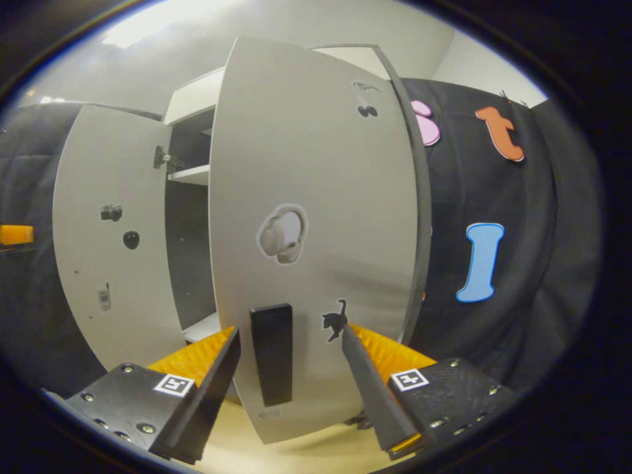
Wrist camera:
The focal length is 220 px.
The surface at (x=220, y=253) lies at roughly 13.5 cm from the camera.
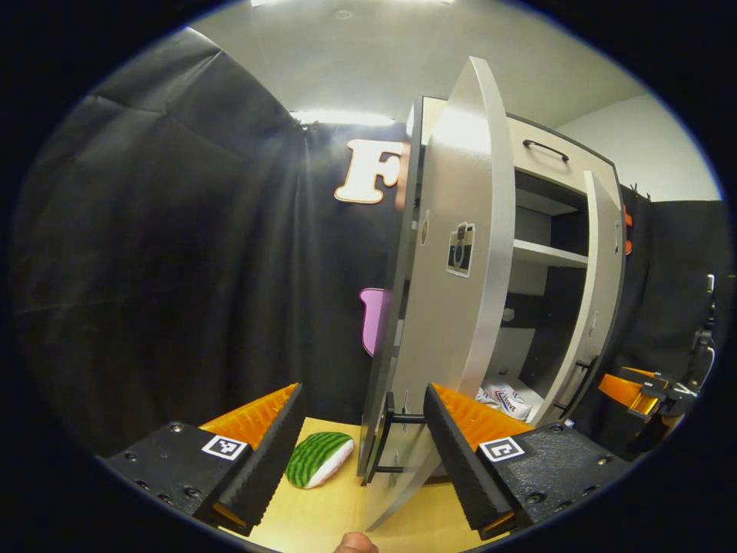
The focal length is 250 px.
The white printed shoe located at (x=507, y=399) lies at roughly 47.5 cm from the camera.
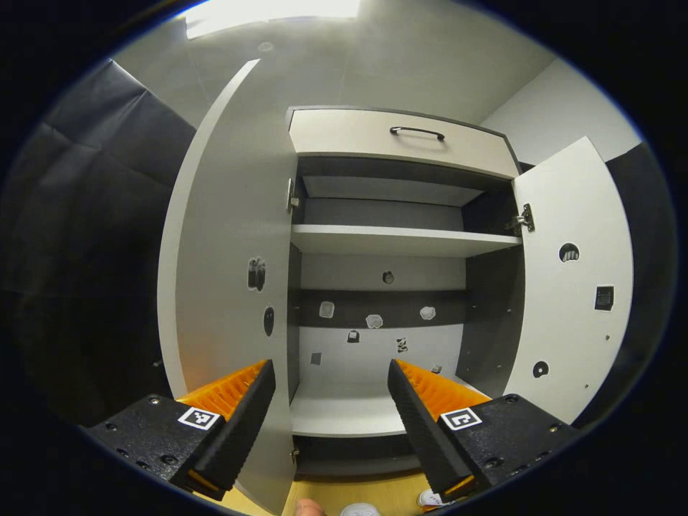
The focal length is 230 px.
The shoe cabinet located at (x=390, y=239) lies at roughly 36.6 cm from the camera.
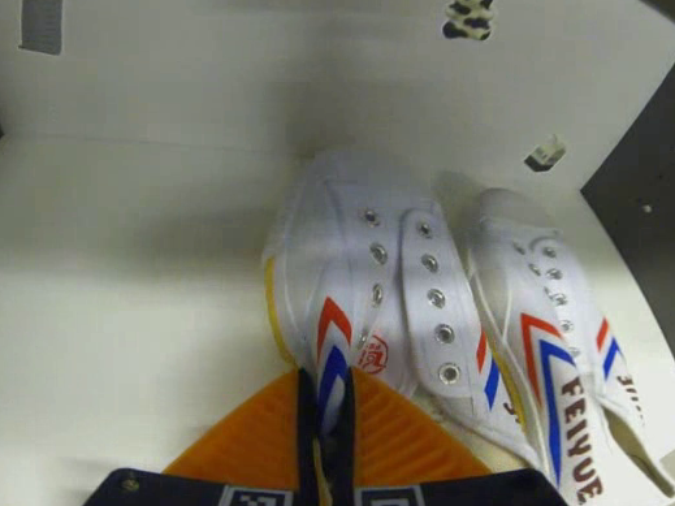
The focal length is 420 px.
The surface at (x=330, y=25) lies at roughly 18.3 cm from the camera.
